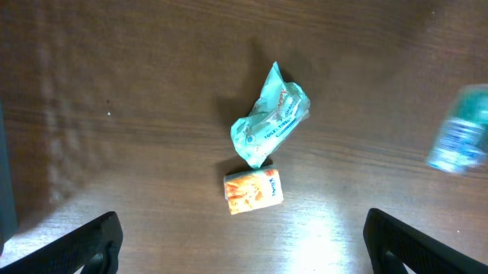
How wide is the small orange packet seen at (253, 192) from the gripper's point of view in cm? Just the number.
7.7
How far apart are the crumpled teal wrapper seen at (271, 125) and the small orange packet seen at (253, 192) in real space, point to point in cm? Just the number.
9.9
